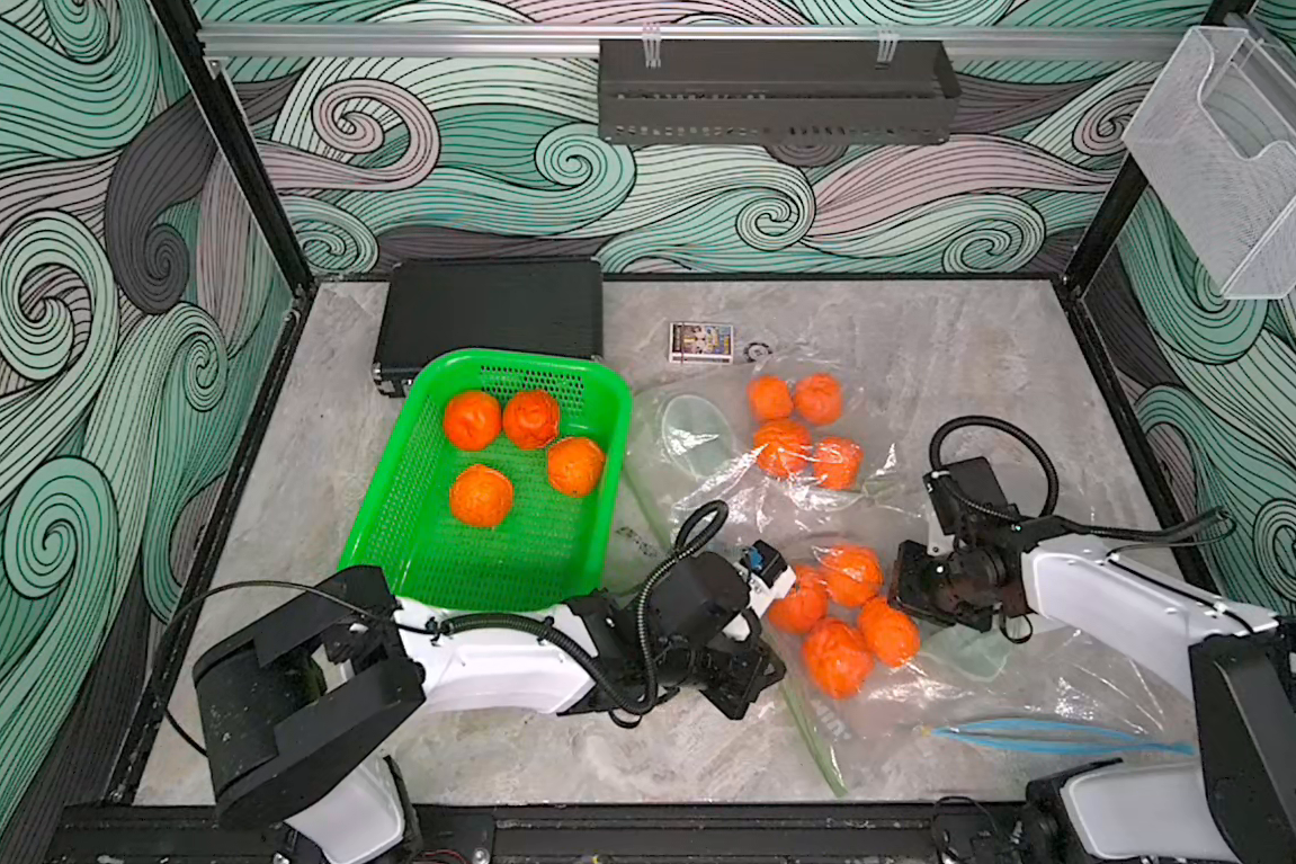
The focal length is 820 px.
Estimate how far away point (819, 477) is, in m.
0.962
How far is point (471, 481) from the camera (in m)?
0.935
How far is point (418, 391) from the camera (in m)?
0.995
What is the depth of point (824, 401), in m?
1.030
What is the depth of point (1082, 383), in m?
1.116
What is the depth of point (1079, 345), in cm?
117.6
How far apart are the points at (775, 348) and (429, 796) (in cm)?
68.1
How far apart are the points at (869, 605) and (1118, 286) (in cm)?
65.2
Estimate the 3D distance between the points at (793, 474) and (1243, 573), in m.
0.524
